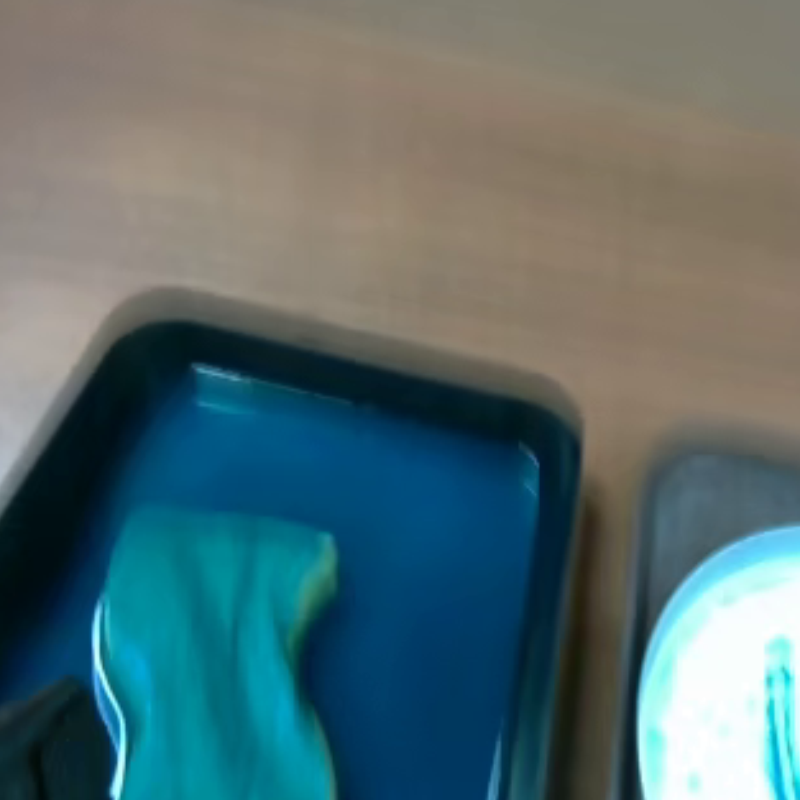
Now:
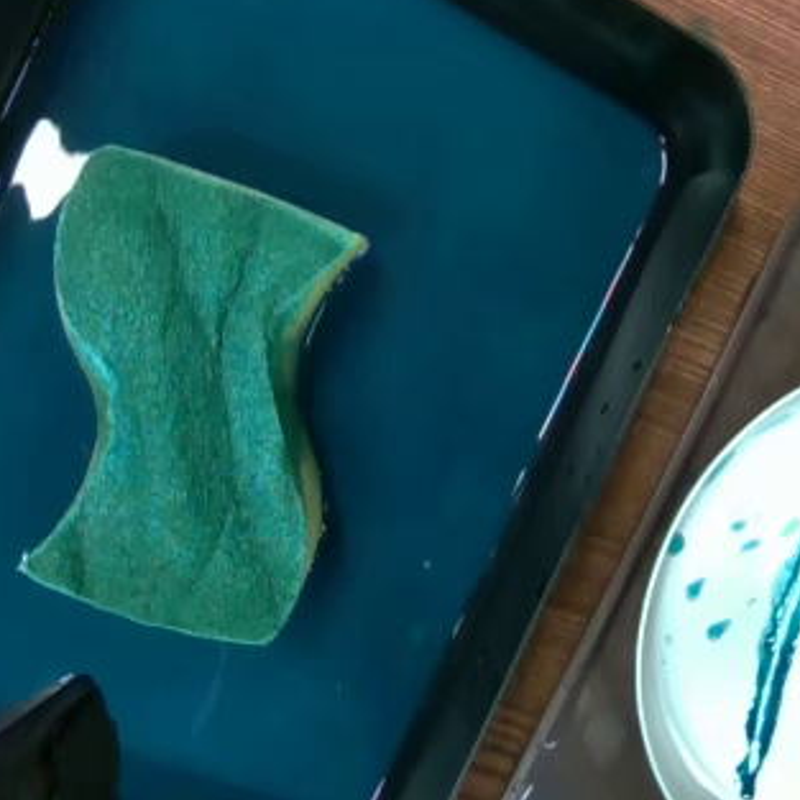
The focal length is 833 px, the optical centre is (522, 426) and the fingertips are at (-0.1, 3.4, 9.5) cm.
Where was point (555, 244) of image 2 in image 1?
[476, 541]
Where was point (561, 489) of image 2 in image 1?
[533, 716]
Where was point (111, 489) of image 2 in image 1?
[151, 766]
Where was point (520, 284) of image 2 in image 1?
[458, 574]
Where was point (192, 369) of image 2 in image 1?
[215, 649]
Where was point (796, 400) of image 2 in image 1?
[698, 586]
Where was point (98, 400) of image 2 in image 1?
[138, 696]
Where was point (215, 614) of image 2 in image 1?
out of view
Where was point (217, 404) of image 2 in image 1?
[237, 673]
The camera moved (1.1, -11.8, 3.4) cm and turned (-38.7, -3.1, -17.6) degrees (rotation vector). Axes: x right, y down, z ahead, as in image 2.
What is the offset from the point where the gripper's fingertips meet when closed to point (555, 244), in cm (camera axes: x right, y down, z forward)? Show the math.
In image 1: (476, 541)
Lens distortion: small
With the camera's turn undone = (476, 541) rotated by (38.7, 3.1, 17.6) degrees = (579, -77)
Parallax in y = -77 - 244 = -321 px
Pixels from centre = -77 - 426 = -503 px
Depth = (focal length × move down - pixels from centre × move ahead) / parallax = (833 × (-11.8) - (-503) × 3.4) / (-321) = (-9829.4 - (-1710.2)) / (-321) = -8119.2 / (-321) = 25.3 cm
Right of the camera = (x - centre x) × depth / focal length = (555 - 522) × 25.3 / 833 = 1.0 cm
Down from the camera = (y - centre y) × depth / focal length = (244 - 426) × 25.3 / 833 = -5.5 cm
From the fingertips = (right, down, depth) - fingertips = (1.0, -5.5, 25.3) - (-0.1, 3.4, 9.5) = (1.1, -8.9, 15.8) cm
Between the fingers? no
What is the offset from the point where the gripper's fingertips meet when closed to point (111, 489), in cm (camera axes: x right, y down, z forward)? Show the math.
In image 1: (151, 766)
Lens distortion: small
With the camera's turn undone = (151, 766) rotated by (38.7, 3.1, 17.6) degrees = (207, 66)
Parallax in y = 66 - 489 = -423 px
Pixels from centre = 66 - 426 = -360 px
Depth = (focal length × move down - pixels from centre × move ahead) / parallax = (833 × (-11.8) - (-360) × 3.4) / (-423) = (-9829.4 - (-1224)) / (-423) = -8605.4 / (-423) = 20.3 cm
Right of the camera = (x - centre x) × depth / focal length = (111 - 522) × 20.3 / 833 = -10.0 cm
Down from the camera = (y - centre y) × depth / focal length = (489 - 426) × 20.3 / 833 = 1.5 cm
From the fingertips = (right, down, depth) - fingertips = (-10.0, 1.5, 20.3) - (-0.1, 3.4, 9.5) = (-9.9, -1.9, 10.8) cm
Between the fingers? no
